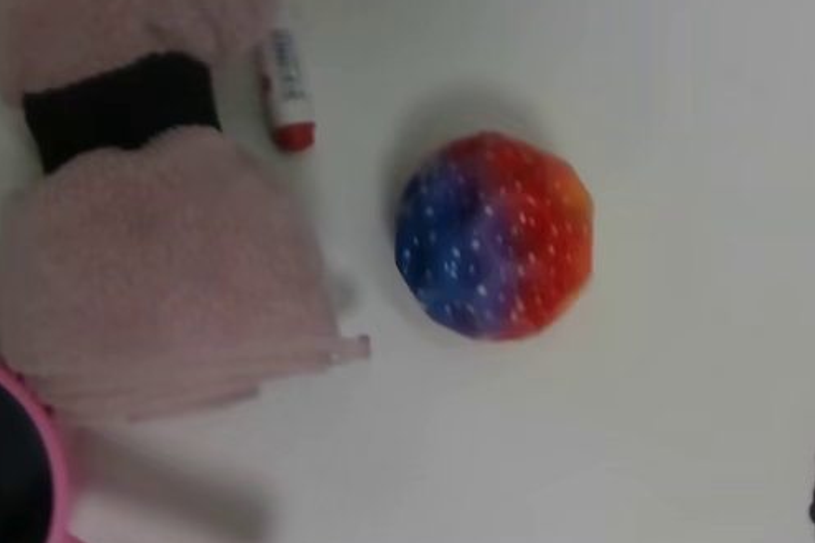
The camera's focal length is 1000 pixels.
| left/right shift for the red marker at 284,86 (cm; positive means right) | -3.4 |
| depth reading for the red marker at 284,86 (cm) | 34.7 |
